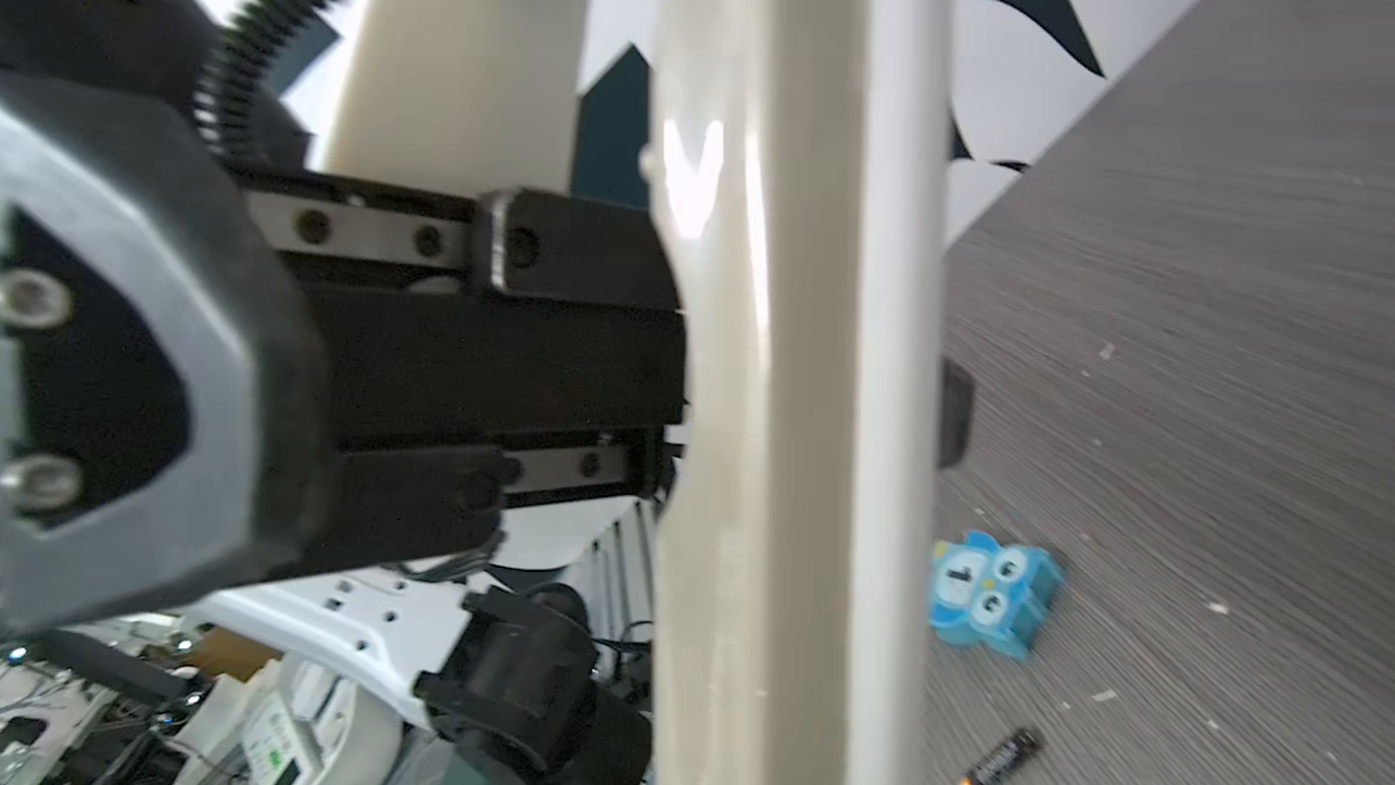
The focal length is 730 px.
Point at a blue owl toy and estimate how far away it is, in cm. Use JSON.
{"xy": [990, 584], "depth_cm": 36.3}
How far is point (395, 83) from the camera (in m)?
0.136
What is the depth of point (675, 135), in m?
0.060
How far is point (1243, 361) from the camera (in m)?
0.368
